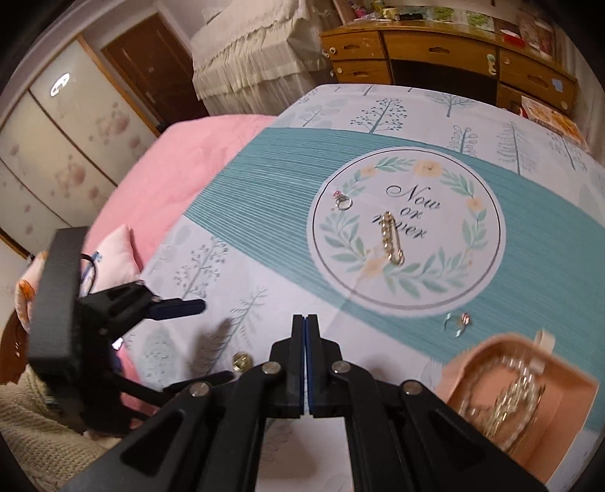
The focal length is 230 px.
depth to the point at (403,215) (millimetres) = 203
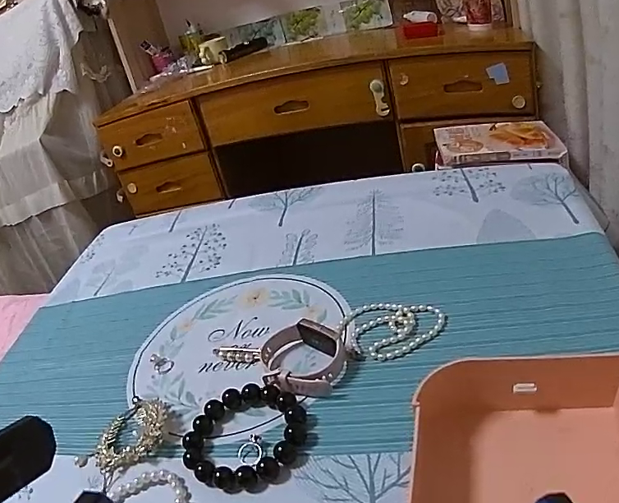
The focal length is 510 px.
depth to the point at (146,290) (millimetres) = 549
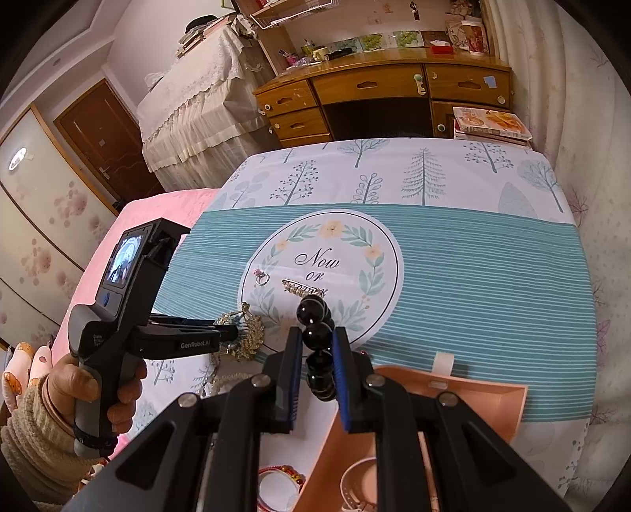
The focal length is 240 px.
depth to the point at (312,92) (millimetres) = 878
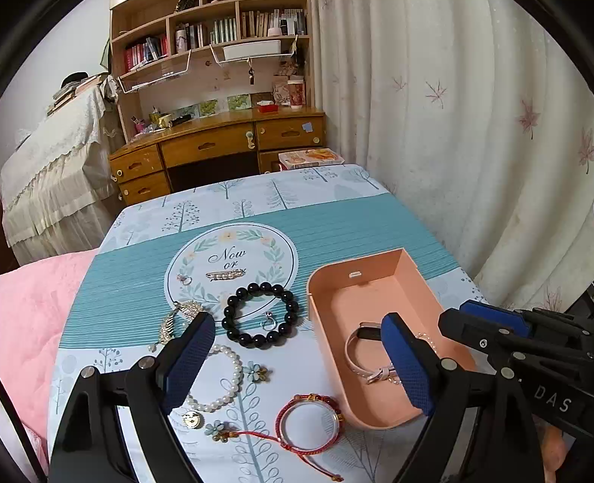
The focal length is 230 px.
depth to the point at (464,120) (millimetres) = 314
